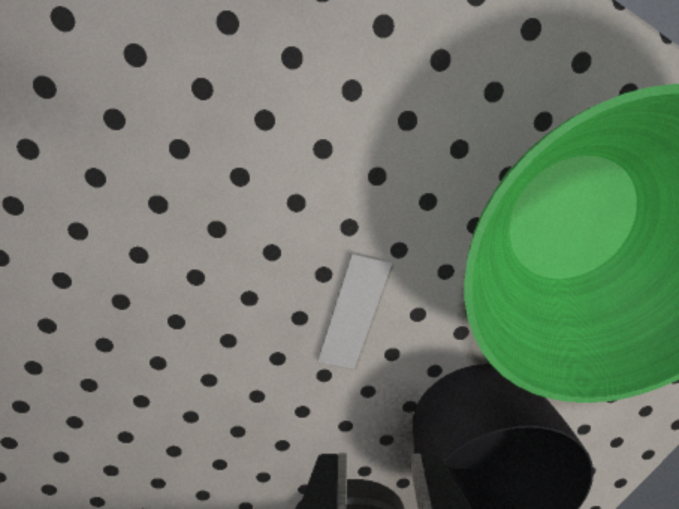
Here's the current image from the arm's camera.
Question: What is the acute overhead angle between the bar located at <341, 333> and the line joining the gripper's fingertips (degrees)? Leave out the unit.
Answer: 75

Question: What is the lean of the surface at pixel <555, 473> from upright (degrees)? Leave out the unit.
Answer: 5

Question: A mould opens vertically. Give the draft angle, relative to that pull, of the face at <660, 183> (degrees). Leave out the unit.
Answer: 39

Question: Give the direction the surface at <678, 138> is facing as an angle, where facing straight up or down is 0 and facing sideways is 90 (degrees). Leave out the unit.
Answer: 55

